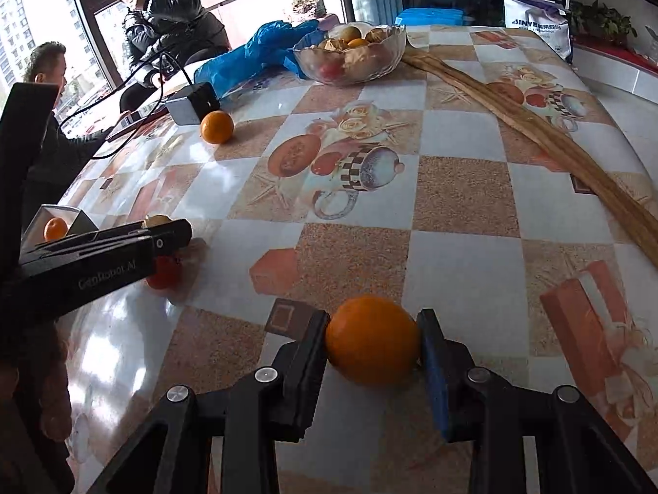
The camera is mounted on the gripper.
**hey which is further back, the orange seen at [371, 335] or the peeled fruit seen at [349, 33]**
The peeled fruit.

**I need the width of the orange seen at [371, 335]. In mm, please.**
31 mm.

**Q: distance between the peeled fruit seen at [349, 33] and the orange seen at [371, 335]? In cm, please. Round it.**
32 cm.

